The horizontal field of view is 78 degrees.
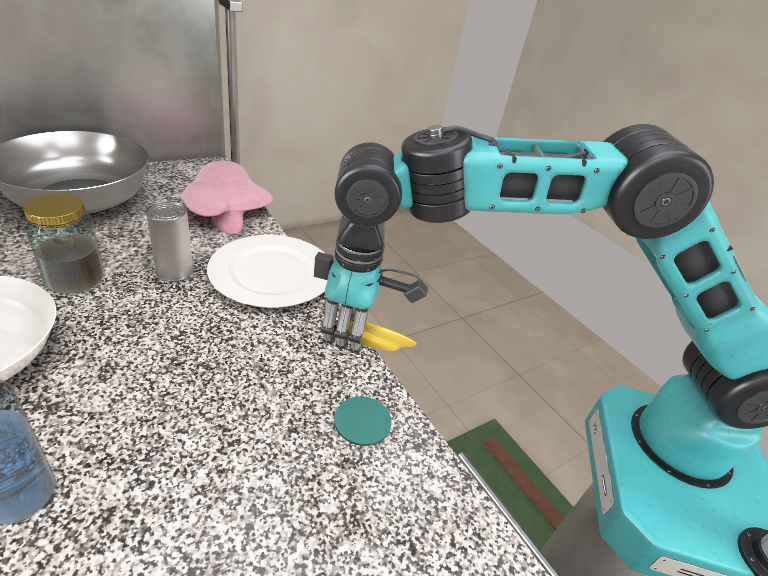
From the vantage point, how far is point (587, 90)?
3312mm

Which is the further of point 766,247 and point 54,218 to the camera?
point 766,247

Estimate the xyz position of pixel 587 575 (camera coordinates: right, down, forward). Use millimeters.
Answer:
(411, 581, 962)

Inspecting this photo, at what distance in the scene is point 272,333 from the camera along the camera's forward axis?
87.1cm

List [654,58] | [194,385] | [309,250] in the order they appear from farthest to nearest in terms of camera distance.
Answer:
[654,58], [309,250], [194,385]

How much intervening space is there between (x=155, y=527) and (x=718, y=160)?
3.244m

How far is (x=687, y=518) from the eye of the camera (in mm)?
695

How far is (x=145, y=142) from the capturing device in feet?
4.248

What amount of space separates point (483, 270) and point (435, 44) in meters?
1.303

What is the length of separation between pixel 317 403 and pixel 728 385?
0.593 meters

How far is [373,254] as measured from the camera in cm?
55.7

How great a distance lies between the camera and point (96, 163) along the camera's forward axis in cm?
121.1

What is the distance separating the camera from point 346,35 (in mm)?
2366

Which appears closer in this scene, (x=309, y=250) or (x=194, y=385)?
(x=194, y=385)

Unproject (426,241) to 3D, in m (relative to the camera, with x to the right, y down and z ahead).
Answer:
(0.267, -0.293, 2.996)

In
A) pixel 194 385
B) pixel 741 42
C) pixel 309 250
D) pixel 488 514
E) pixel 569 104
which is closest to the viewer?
pixel 488 514

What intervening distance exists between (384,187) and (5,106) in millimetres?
1102

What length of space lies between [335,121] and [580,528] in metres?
2.264

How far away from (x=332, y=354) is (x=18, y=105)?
0.964 meters

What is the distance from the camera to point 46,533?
55.5 cm

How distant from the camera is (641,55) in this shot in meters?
2.964

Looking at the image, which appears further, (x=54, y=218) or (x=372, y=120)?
(x=372, y=120)

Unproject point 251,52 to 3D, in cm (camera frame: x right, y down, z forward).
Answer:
(-60.7, -107.8, 218.0)
